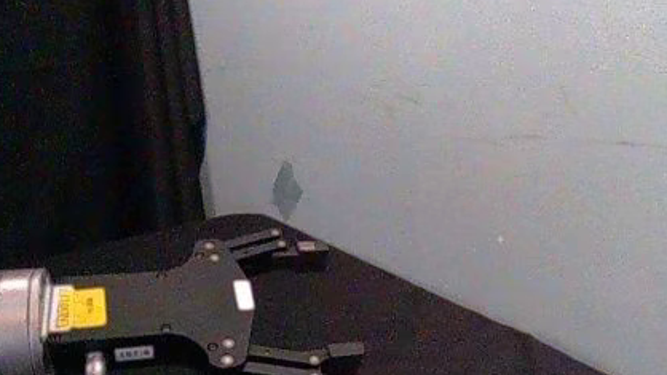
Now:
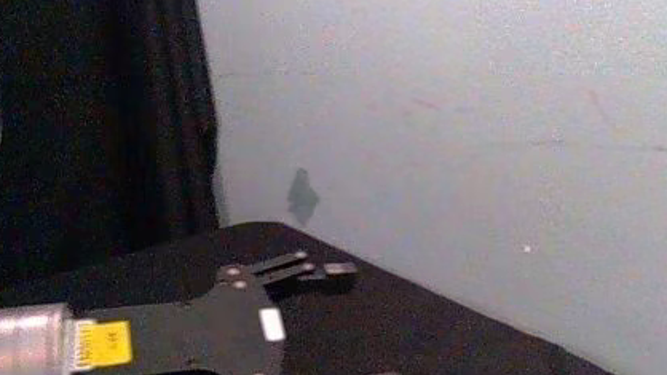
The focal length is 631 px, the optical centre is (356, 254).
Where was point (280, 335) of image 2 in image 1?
[250, 305]
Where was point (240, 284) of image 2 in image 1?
[215, 257]
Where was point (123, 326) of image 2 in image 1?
[100, 292]
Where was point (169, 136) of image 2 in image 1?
[158, 127]
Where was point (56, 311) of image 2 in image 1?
[36, 276]
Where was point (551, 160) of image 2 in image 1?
[524, 154]
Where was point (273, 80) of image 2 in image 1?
[261, 73]
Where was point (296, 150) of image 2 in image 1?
[281, 143]
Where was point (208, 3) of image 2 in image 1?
out of view
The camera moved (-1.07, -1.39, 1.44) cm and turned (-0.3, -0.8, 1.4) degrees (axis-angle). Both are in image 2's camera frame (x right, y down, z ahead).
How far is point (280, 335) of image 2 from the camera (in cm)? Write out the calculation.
Same point in image 1: (250, 305)
Lens distortion: small
Corrected for the turn = (250, 305) rotated by (0.3, 0.8, -1.4) degrees = (260, 304)
Shift in y = 304 - 335 = -31 px
Pixels from centre = 304 - 254 = 50 px
Depth = (focal length * move down - pixels from centre * move ahead) / shift = (631 * (-1.39) - 50 * 1.44) / (-31) = (-877.09 - 72) / (-31) = -949.09 / (-31) = 30.6 cm
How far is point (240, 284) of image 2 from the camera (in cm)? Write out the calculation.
Same point in image 1: (215, 257)
Lens distortion: small
Corrected for the turn = (215, 257) rotated by (0.3, 0.8, -1.4) degrees = (224, 257)
Shift in y = 257 - 284 = -27 px
Pixels from centre = 257 - 254 = 3 px
Depth = (focal length * move down - pixels from centre * move ahead) / shift = (631 * (-1.39) - 3 * 1.44) / (-27) = (-877.09 - 4.32) / (-27) = -881.41 / (-27) = 32.6 cm
